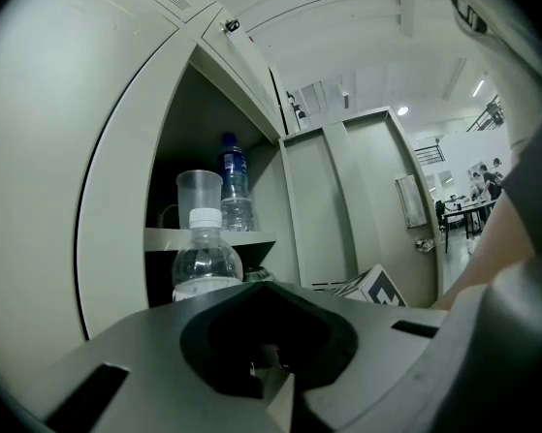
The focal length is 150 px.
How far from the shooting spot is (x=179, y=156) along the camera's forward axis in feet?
1.067

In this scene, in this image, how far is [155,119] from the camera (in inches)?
2.55

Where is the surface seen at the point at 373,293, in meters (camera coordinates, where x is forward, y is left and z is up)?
(0.096, -0.081, -0.062)

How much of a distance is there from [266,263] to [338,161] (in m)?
0.257

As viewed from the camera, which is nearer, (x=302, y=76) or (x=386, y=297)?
(x=386, y=297)

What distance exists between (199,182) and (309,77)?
165.7 centimetres

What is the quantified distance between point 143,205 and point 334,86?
4742 mm

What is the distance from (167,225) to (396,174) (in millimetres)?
457

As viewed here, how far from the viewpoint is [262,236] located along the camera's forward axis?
0.259 meters

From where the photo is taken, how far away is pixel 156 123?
0.066m

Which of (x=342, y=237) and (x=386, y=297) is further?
(x=342, y=237)

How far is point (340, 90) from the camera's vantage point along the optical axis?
9.578 feet

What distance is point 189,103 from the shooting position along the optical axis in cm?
19.6

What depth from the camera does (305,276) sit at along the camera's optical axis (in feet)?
0.867

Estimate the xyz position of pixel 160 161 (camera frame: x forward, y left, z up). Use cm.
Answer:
(31.4, 29.2, 14.4)

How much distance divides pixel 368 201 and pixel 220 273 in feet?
0.827

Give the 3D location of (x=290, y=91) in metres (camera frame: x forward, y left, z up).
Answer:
(1.182, -0.205, 1.251)

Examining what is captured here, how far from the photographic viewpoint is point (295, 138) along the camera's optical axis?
0.967 feet

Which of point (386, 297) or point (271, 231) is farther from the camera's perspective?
point (271, 231)

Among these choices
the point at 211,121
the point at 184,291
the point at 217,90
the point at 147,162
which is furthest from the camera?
the point at 211,121

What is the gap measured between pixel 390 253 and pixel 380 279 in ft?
0.461

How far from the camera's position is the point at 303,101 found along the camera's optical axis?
3.309 meters

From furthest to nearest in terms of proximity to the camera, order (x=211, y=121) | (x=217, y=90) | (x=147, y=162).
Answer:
(x=211, y=121)
(x=217, y=90)
(x=147, y=162)
